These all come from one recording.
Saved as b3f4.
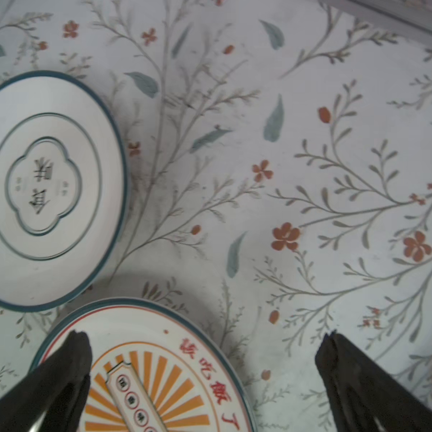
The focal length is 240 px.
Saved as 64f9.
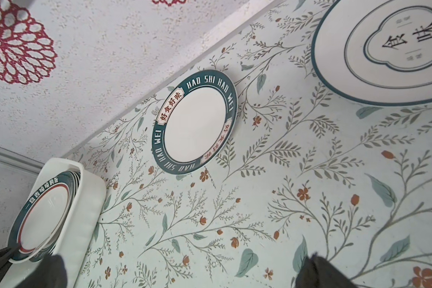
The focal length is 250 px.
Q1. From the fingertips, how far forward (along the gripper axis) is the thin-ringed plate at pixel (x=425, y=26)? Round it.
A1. 0.21 metres

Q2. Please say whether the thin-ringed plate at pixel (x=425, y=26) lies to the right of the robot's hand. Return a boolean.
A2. true

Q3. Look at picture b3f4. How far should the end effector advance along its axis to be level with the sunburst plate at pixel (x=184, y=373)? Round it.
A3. 0.04 metres

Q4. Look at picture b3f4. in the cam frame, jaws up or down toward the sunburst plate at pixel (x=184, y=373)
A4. down

